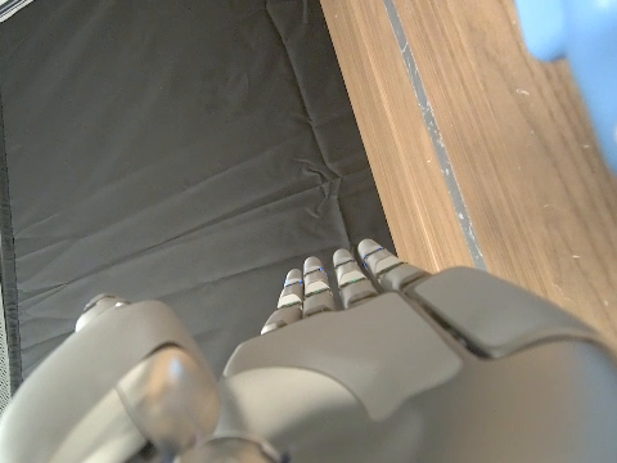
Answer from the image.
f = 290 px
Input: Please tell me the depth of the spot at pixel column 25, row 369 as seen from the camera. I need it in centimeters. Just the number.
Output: 56.0
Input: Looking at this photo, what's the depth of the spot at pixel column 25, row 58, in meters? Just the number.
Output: 0.692
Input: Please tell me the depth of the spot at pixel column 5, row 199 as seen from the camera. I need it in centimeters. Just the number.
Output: 63.3
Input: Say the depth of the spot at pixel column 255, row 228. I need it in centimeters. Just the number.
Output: 55.3
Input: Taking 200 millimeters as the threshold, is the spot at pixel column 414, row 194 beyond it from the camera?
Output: Yes.
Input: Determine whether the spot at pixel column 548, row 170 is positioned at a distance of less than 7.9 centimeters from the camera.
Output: No.
